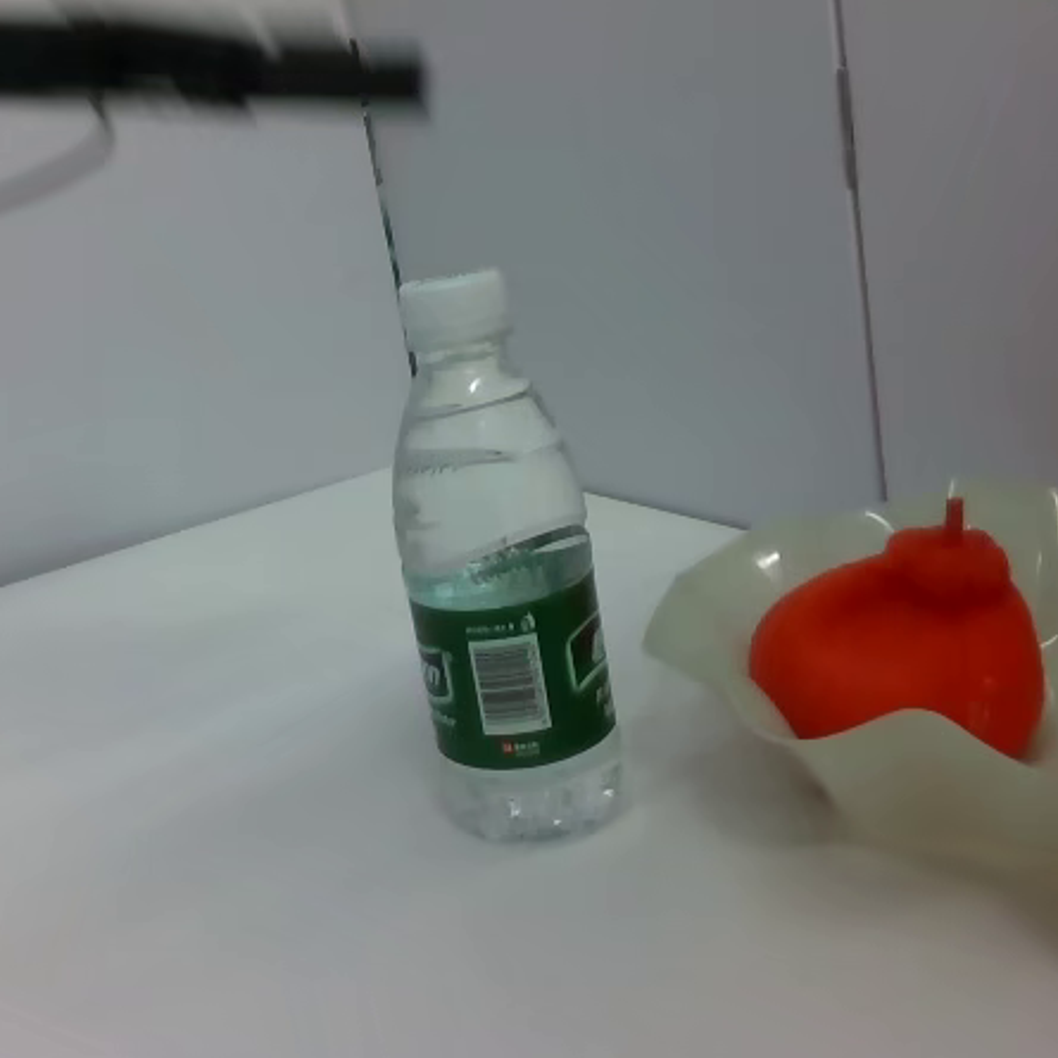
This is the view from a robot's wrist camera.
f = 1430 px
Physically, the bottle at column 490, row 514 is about 0.18 metres in length.
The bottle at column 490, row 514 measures 0.06 metres across.
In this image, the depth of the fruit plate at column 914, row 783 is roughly 0.39 metres.
